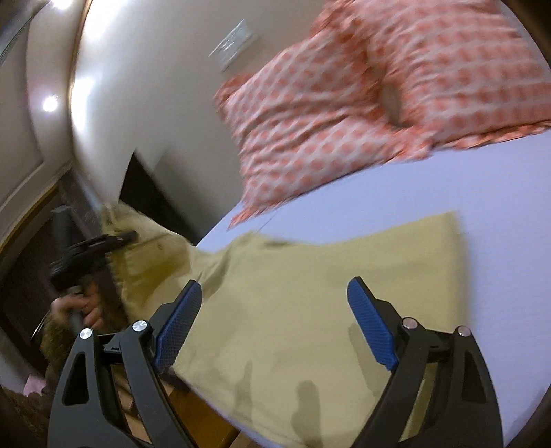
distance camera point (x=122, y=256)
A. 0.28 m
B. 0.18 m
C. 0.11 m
A. 0.28 m
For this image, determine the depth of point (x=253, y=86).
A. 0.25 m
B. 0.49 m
B. 0.49 m
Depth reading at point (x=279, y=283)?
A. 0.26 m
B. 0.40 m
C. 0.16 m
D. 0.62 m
A. 0.26 m
